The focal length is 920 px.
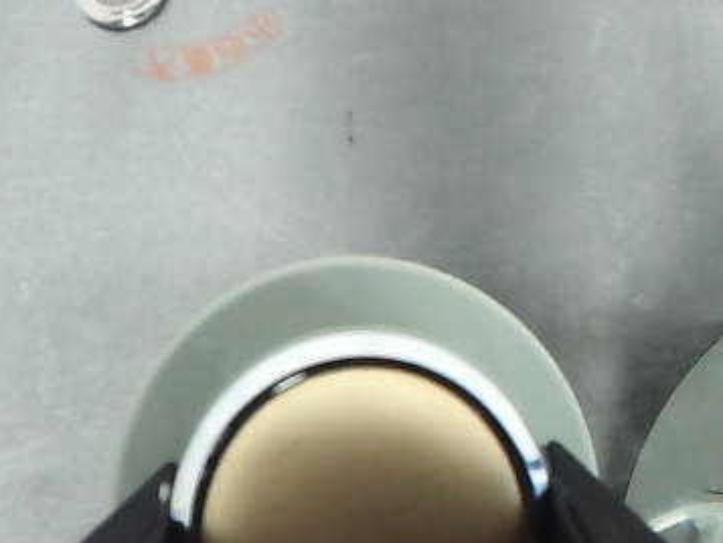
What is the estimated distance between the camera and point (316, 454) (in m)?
0.107

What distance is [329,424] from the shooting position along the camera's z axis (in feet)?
0.352

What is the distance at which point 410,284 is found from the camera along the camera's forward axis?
0.423 ft

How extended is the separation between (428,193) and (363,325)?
0.287 m

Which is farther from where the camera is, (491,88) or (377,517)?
(491,88)

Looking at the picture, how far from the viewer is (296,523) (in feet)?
0.346

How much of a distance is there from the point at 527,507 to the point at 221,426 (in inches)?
1.45

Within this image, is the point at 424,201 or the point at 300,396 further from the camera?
the point at 424,201

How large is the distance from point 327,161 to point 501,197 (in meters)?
0.080

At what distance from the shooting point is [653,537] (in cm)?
10.0

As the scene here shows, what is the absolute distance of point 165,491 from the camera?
11.2 centimetres

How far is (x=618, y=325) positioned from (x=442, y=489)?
307 millimetres

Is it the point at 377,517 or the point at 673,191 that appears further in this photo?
the point at 673,191

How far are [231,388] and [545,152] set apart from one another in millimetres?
317

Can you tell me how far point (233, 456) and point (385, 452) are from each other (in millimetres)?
18

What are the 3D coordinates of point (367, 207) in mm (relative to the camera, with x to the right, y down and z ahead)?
(3, -28, 402)

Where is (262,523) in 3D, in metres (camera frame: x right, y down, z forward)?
(-0.011, 0.029, 0.105)

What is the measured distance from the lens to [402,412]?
0.354 feet

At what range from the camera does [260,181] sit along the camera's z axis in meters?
0.383

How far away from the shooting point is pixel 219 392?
0.128 metres

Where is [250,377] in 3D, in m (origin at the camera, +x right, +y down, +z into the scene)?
(-0.013, 0.013, 0.110)
